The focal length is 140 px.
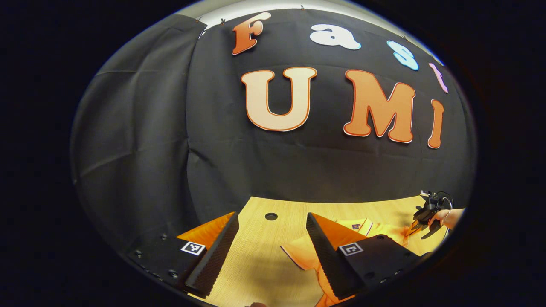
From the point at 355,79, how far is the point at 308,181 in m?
0.542

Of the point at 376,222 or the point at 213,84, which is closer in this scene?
the point at 376,222

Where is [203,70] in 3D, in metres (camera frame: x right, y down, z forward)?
(-0.353, -0.498, 0.492)

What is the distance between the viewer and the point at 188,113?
0.543 meters

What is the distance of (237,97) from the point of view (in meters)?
0.588

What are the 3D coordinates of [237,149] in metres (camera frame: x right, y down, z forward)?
(-0.172, -0.045, 0.654)

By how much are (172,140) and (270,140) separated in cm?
46.1

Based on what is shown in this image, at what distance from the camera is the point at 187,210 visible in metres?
0.572

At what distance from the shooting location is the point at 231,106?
1.968 feet

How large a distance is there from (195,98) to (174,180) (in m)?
0.454

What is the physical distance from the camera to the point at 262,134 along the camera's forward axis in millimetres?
601

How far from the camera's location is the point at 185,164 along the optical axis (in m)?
0.585

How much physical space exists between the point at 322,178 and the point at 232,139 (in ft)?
1.531

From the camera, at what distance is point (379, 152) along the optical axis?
0.443m

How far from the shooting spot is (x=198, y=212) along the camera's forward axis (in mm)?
632

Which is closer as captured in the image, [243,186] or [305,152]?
[305,152]

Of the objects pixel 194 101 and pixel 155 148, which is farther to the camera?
pixel 194 101

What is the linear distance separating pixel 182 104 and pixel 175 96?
0.211 feet

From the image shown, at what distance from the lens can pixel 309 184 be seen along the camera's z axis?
0.608 m

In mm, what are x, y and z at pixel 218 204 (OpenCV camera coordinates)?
(-301, 296, 675)

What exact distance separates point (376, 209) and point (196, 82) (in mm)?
1149
